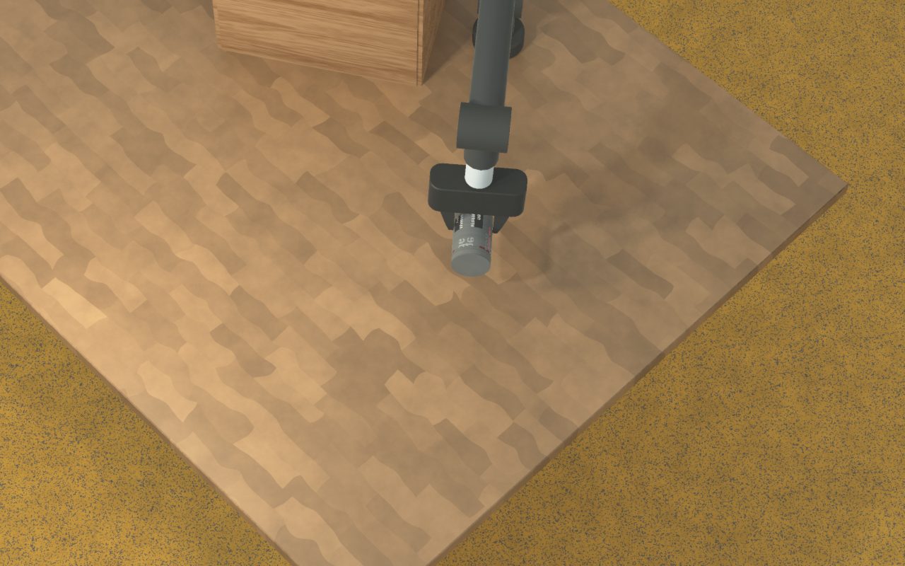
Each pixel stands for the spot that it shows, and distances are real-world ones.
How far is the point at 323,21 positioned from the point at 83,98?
0.443 metres

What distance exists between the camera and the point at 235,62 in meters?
3.569

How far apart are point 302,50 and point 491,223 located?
0.533m

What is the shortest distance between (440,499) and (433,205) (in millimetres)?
456

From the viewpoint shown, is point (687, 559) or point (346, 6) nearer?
point (346, 6)

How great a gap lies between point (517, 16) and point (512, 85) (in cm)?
13.0

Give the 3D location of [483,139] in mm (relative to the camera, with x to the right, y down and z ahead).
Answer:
(46, -212, 3003)

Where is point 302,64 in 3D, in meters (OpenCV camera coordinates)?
(-0.265, -0.384, 3.569)

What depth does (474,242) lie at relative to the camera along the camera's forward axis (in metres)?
3.200

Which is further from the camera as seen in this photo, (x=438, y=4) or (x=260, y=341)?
(x=438, y=4)

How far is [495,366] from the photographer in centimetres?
325.8

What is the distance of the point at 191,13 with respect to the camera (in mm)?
3625

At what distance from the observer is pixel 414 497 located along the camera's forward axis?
10.273 feet

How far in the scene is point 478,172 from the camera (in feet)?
10.132

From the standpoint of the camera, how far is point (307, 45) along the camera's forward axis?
11.547 ft

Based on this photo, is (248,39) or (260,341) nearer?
(260,341)

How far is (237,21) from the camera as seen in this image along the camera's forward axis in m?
3.505
